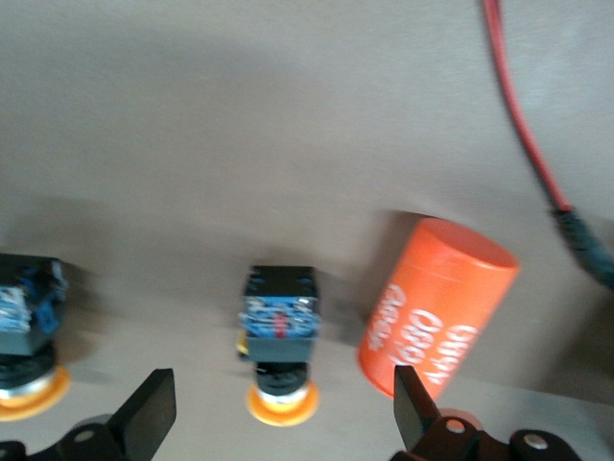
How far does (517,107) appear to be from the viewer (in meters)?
0.16

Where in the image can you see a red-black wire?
(519, 115)

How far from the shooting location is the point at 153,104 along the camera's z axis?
158 millimetres

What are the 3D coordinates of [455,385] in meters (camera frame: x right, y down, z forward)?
(0.091, 0.095, 0.233)

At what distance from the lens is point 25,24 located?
14.4 centimetres

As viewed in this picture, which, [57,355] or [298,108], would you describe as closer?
[298,108]

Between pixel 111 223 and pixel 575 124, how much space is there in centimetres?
22.1

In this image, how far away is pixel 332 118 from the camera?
0.16m

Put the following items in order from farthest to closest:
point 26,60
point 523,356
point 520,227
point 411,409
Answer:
point 523,356
point 520,227
point 26,60
point 411,409

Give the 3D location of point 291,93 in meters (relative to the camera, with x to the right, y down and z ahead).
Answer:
(-0.008, -0.060, 0.157)

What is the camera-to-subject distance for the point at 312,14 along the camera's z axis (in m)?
0.14

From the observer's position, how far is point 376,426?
0.25 meters

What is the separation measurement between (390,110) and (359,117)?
0.046 ft

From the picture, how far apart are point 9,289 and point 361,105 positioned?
17.6cm

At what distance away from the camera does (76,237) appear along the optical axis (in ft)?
0.60

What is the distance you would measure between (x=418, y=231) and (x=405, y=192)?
0.02 metres

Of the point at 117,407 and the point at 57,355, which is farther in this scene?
the point at 117,407

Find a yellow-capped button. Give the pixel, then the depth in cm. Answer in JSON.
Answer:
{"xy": [279, 331], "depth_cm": 17.6}

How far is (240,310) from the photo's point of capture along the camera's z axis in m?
0.20
